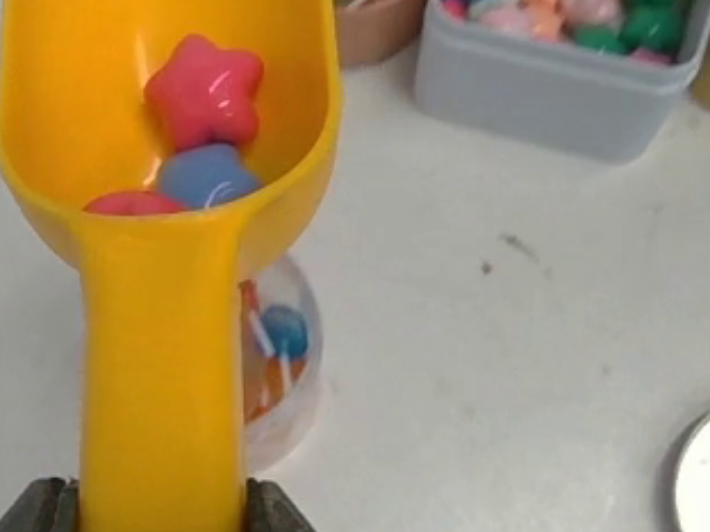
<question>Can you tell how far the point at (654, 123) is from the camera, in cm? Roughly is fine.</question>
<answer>41 cm</answer>
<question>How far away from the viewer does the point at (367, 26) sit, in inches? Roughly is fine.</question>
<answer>17 in</answer>
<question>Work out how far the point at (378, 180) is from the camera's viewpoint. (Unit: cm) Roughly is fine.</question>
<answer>43 cm</answer>
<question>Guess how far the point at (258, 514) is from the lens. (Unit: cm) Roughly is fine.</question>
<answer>12 cm</answer>
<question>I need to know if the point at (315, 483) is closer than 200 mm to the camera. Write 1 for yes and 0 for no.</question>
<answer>0</answer>
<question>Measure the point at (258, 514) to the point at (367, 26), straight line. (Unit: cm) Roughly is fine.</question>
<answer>33 cm</answer>
